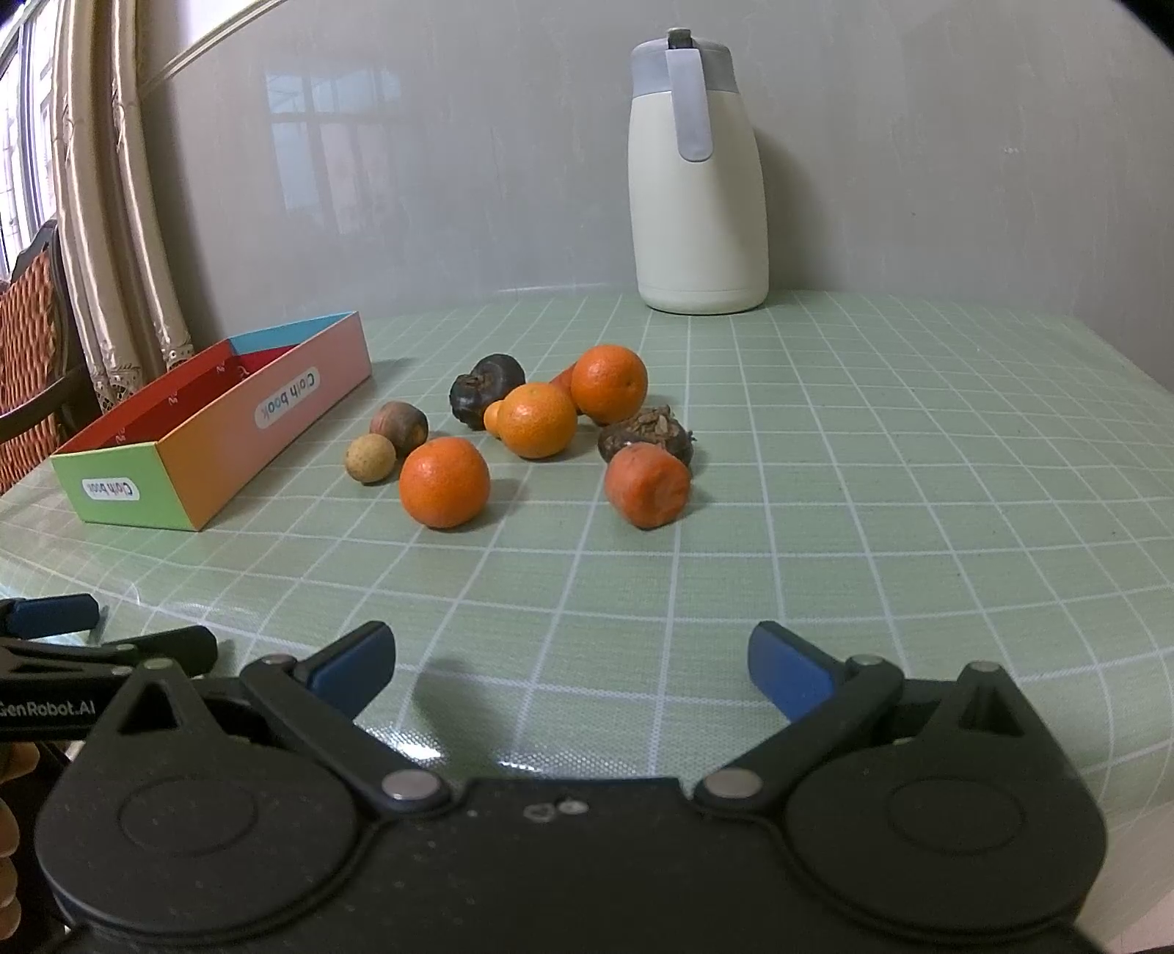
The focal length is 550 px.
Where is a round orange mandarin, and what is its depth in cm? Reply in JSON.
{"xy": [445, 483], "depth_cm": 22.0}
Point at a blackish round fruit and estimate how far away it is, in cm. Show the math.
Location: (485, 390)
Endpoints: (456, 417), (511, 356)
Apparent size = √((511 − 456)² + (417 − 356)²) = 82 px
Physical size ≈ 5.0 cm
Depth = focal length × physical size / apparent size = 550 × 5.0 / 82 = 33.5 cm
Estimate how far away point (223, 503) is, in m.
0.28
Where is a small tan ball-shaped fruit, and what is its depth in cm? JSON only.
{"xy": [371, 457], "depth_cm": 27.0}
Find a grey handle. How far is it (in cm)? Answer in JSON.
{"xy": [690, 117], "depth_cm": 34.0}
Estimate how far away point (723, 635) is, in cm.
16.5
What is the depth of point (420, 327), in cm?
56.9
